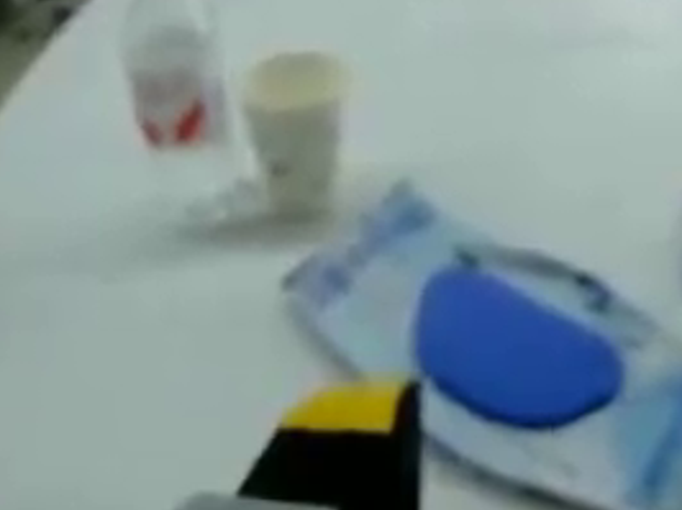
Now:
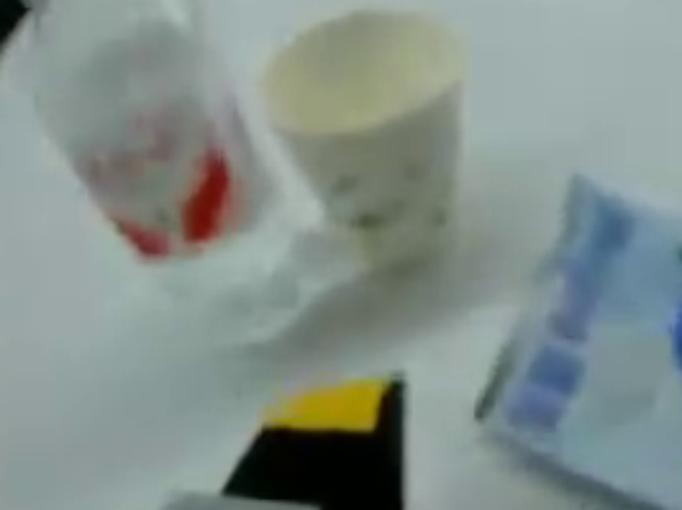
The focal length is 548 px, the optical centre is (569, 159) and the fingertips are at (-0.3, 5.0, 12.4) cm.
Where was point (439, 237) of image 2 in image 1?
[318, 201]
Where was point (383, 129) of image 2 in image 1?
[290, 113]
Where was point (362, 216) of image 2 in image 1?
[272, 165]
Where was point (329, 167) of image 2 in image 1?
[260, 128]
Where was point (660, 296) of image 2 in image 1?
[426, 266]
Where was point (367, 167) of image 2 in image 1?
[279, 134]
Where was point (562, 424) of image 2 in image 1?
[328, 306]
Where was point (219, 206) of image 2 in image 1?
[194, 128]
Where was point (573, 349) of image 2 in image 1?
[351, 269]
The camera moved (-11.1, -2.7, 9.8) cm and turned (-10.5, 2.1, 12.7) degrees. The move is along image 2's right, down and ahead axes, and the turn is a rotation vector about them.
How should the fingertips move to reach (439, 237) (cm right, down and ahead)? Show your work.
In image 1: (318, 201)
Lens distortion: too large to triangulate
Depth by eye ≈ 20.4 cm
Right of the camera ≈ -5.0 cm
Down from the camera ≈ 3.0 cm
From the fingertips = (right, down, depth) − fingertips = (-5.0, 3.0, 20.4) − (-0.3, 5.0, 12.4) = (-4.7, -2.0, 8.0) cm
Between the fingers? no
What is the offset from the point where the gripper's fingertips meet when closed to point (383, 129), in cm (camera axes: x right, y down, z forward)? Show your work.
In image 1: (290, 113)
Lens distortion: too large to triangulate
Depth by eye ≈ 15.0 cm
Right of the camera ≈ -5.3 cm
Down from the camera ≈ -0.9 cm
From the fingertips = (right, down, depth) − fingertips = (-5.3, -0.9, 15.0) − (-0.3, 5.0, 12.4) = (-5.0, -5.9, 2.6) cm
Between the fingers? no
